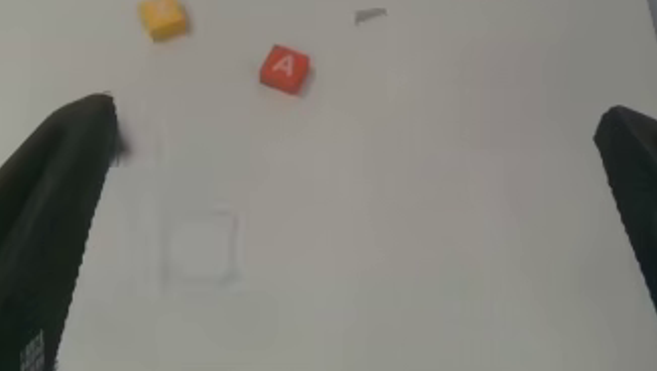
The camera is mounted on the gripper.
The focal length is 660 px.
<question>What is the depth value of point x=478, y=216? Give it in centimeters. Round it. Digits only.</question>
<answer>48</answer>
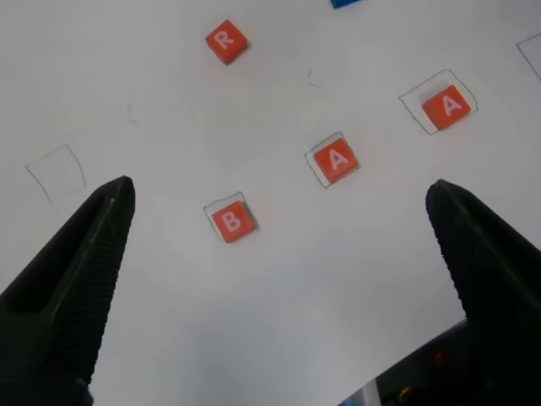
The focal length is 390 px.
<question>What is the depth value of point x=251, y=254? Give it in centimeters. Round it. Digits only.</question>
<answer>37</answer>
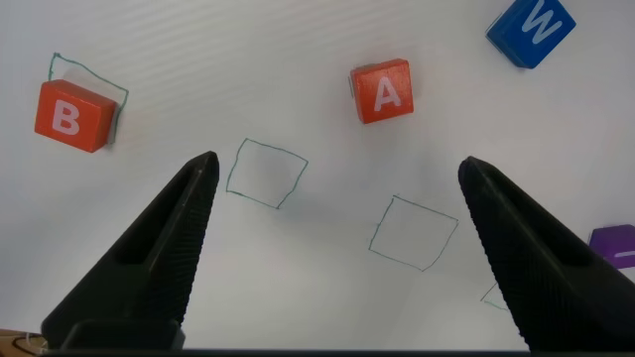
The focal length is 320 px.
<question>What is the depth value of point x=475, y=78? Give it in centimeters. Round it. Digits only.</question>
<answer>19</answer>
